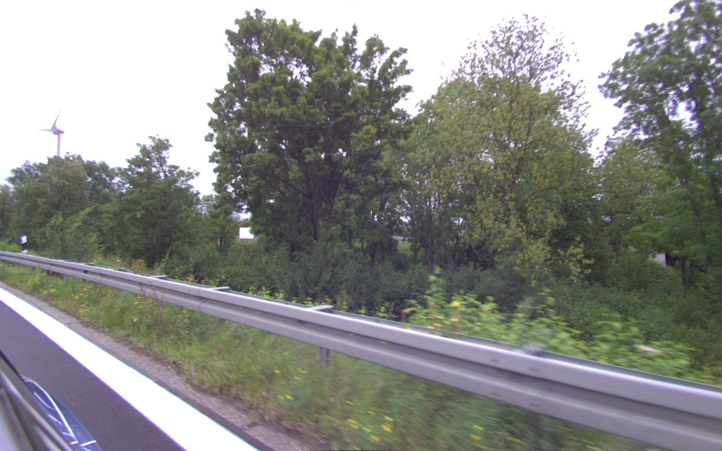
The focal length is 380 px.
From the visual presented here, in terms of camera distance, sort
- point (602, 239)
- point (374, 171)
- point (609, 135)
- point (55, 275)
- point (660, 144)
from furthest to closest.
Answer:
point (602, 239) > point (660, 144) > point (609, 135) > point (55, 275) > point (374, 171)

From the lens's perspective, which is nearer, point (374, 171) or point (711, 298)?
point (374, 171)

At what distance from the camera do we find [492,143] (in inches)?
846

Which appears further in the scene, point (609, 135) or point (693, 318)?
point (693, 318)

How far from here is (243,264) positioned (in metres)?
49.4

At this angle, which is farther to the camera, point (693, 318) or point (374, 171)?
point (693, 318)

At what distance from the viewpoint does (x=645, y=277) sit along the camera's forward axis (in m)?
28.6

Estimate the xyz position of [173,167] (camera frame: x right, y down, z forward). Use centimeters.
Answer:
(-1521, -461, 3142)

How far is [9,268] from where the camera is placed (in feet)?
45.0

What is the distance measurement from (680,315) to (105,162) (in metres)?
58.5

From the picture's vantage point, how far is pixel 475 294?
76.0 feet

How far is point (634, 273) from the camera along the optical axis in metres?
28.3

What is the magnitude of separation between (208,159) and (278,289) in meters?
22.8

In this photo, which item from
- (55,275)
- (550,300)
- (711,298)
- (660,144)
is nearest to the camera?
(55,275)

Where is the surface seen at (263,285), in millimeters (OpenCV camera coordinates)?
(-9655, 6258, 39420)

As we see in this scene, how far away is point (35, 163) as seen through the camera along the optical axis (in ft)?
144

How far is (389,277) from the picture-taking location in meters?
33.5

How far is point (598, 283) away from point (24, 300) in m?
36.7

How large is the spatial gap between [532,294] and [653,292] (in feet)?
52.3

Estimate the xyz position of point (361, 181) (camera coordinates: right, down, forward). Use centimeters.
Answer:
(21, -132, 1195)

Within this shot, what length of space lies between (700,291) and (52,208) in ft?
157

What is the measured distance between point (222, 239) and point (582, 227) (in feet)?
195

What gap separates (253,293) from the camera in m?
38.0
